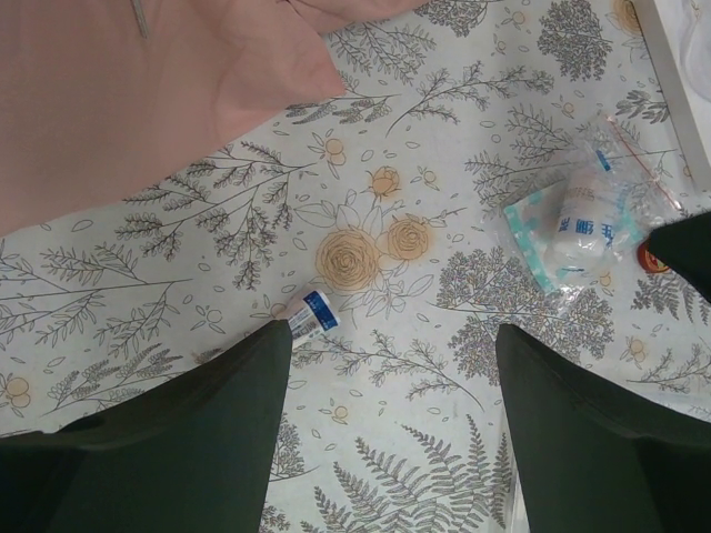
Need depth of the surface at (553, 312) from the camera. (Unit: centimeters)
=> I'd say 31.3cm.
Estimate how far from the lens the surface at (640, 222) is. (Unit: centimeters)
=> Its depth is about 32.6cm.
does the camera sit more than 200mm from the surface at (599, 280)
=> yes
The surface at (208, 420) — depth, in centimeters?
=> About 8.8cm.
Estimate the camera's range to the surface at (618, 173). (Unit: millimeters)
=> Estimated at 327mm.
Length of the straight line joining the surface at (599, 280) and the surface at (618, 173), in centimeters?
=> roughly 7.9cm
